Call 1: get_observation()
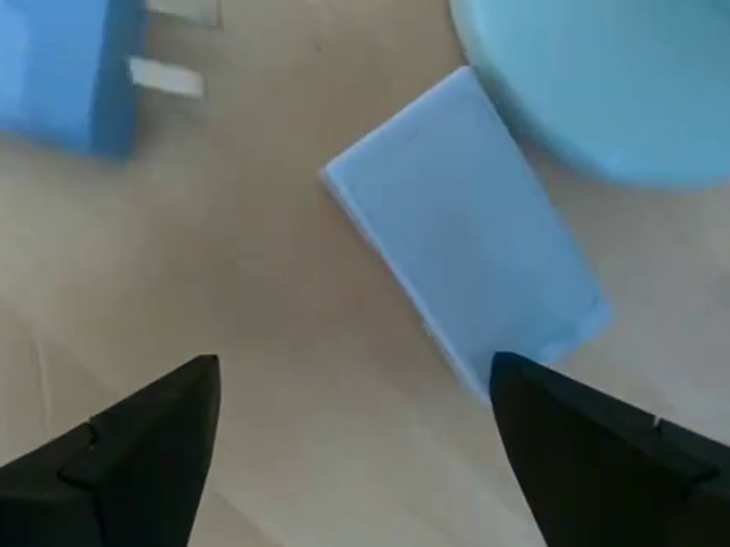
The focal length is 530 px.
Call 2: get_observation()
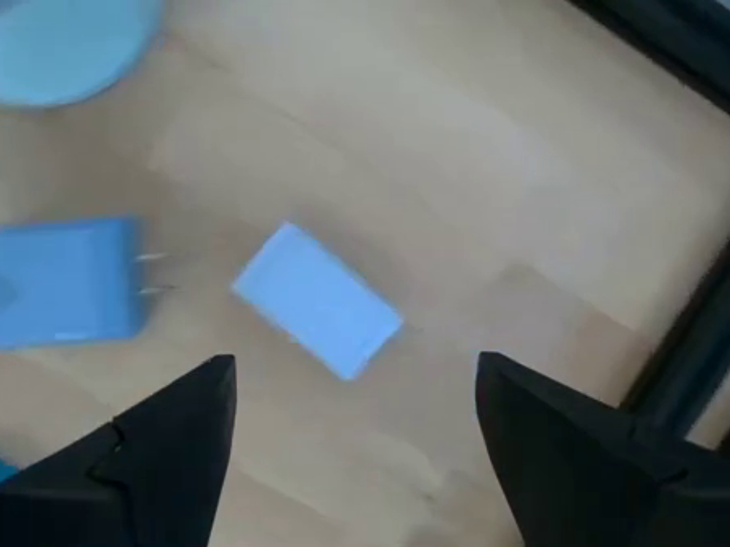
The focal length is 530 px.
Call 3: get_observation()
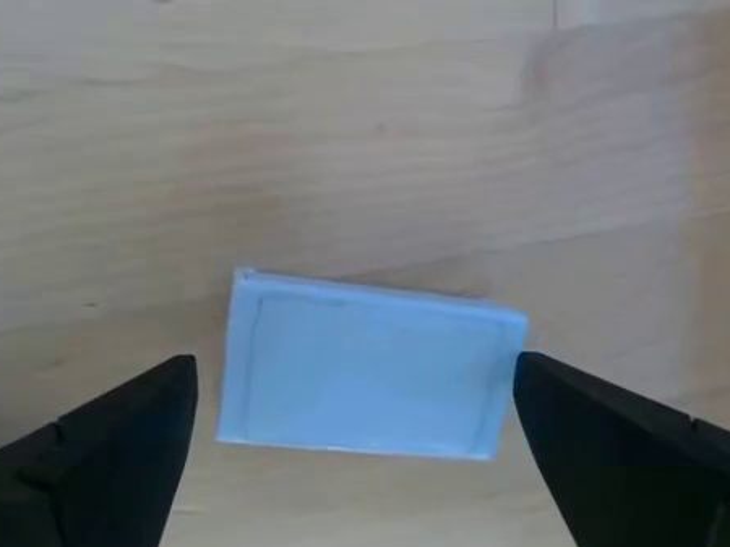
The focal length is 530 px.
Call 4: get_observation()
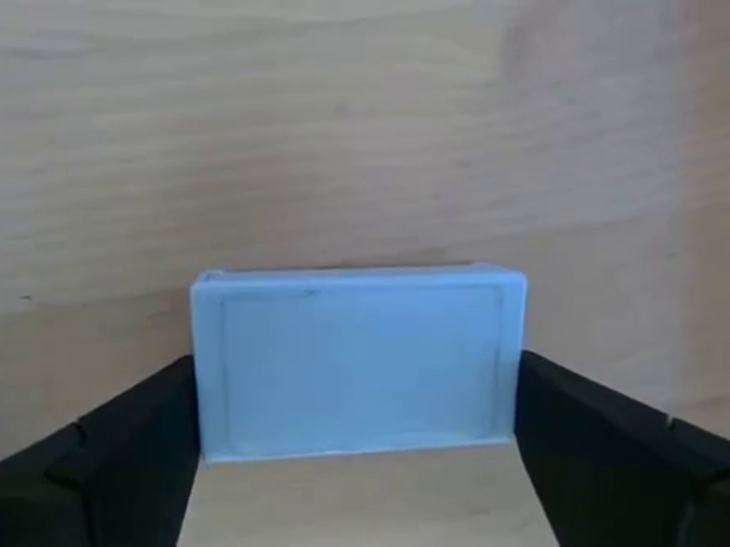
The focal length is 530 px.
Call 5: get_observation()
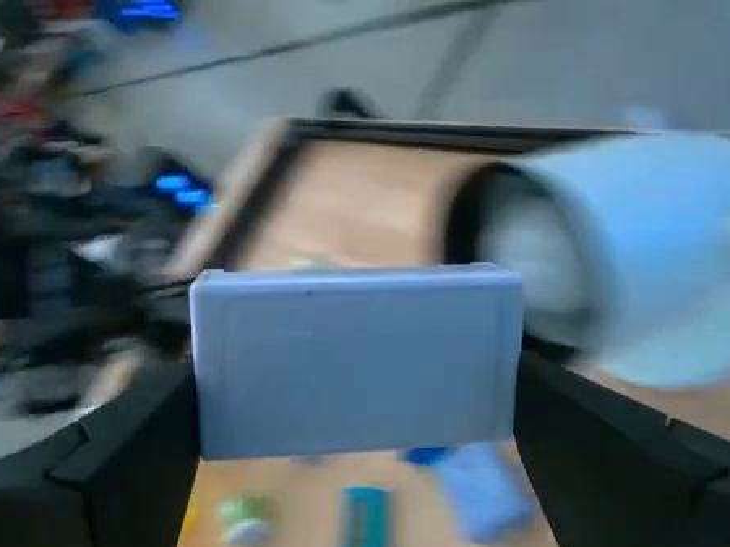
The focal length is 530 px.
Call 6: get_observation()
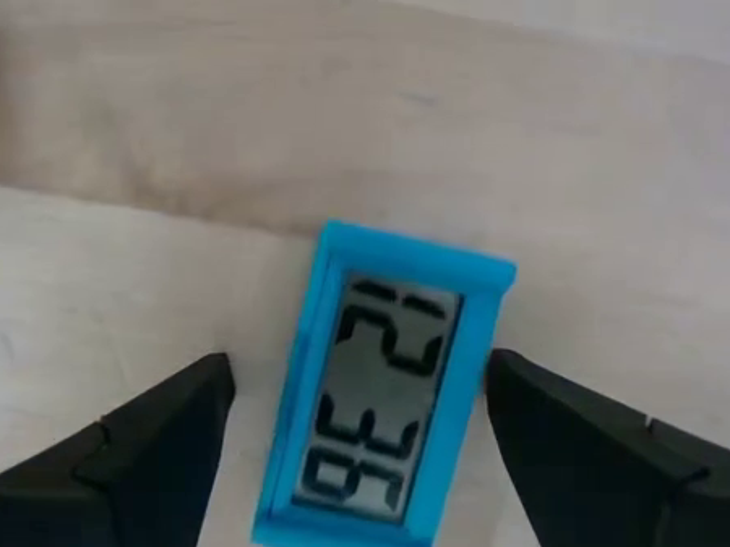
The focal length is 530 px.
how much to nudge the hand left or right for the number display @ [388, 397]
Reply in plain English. 0.003 m right.
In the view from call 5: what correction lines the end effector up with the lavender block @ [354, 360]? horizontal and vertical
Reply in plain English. Slide 0.003 m left and 0.009 m up.
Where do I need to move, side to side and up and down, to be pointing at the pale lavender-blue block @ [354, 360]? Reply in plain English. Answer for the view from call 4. Go 0.003 m left and 0.009 m up.
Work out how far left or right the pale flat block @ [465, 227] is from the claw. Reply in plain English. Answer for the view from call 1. Just about 0.020 m right.
